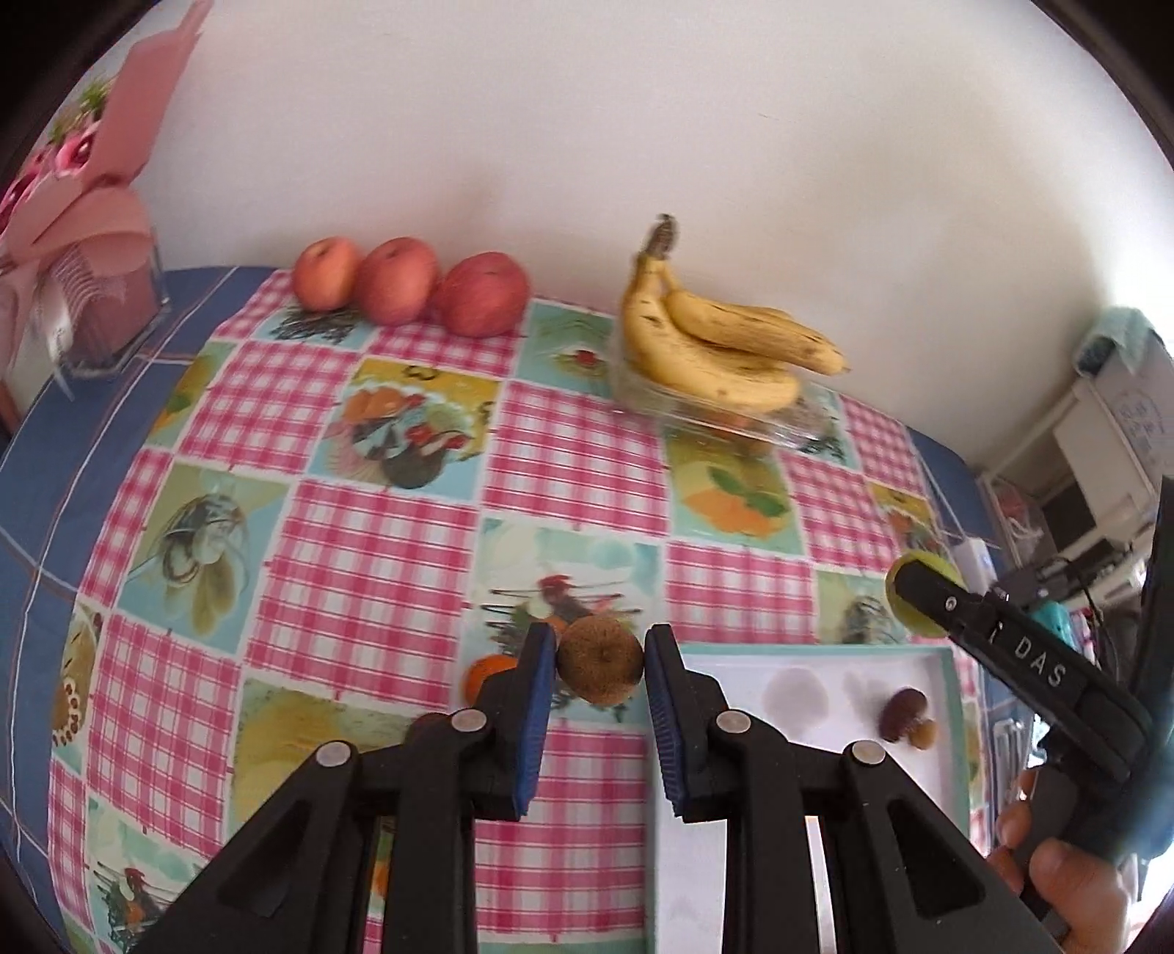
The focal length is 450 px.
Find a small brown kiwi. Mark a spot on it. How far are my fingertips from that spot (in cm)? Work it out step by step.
Where the fingertips would meet: at (593, 634), depth ≈ 13.1 cm
Small brown kiwi: at (601, 657), depth ≈ 11.6 cm
Ahead = object depth - fingertip depth = 11.6 - 13.1 = -1.5 cm
Right of the fingertips ≈ 0.2 cm
Down from the fingertips ≈ 0.3 cm
Total distance = √(ahead² + right² + down²) = √((-1.5)² + 0.2² + 0.3²) = 1.5 cm
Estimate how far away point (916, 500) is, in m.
0.431
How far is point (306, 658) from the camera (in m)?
0.199
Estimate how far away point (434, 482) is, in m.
0.271
